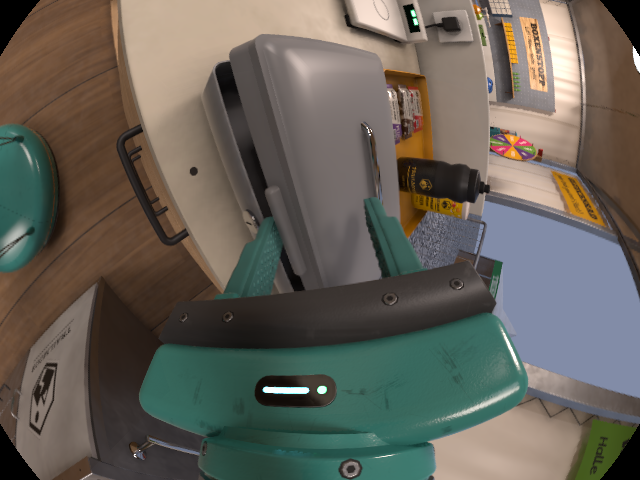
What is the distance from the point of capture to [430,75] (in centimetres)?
39.1

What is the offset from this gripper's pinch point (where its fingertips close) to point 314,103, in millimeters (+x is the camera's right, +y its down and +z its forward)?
(-4, -63, -42)

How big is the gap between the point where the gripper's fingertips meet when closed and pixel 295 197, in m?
0.032

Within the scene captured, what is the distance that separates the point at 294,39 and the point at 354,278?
18.5 cm

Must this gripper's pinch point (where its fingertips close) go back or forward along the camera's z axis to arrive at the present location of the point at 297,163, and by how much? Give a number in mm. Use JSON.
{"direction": "back", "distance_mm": 37}

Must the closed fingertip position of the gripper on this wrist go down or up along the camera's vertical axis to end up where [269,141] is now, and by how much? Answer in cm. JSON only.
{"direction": "up", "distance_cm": 3.9}

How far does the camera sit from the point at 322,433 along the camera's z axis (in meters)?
0.032

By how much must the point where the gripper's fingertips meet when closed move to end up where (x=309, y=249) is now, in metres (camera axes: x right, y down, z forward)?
(-0.008, 0.020, -0.004)

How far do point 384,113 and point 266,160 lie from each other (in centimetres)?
13.6

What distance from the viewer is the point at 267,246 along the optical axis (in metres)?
0.125

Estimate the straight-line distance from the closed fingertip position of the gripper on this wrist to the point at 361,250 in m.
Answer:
0.058

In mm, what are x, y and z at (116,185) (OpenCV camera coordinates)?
(-847, -227, 630)

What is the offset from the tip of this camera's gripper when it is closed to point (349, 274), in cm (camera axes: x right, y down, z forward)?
(2.3, 4.3, 3.0)

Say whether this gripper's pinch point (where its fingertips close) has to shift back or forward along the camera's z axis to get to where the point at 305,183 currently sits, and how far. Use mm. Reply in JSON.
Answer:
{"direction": "back", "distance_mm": 30}

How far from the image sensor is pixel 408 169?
1.186 ft

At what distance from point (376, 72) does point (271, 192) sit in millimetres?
154

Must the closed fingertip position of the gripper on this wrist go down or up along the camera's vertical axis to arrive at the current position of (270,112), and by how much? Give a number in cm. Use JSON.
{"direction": "up", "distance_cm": 5.1}

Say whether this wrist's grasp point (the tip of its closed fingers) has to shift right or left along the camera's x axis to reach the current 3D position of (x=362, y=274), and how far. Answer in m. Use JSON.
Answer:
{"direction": "right", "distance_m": 0.039}

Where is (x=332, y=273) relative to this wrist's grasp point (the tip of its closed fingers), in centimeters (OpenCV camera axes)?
(0.8, 3.9, 1.1)

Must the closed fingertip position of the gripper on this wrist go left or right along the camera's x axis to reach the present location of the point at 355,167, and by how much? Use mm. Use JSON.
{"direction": "right", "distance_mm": 25}
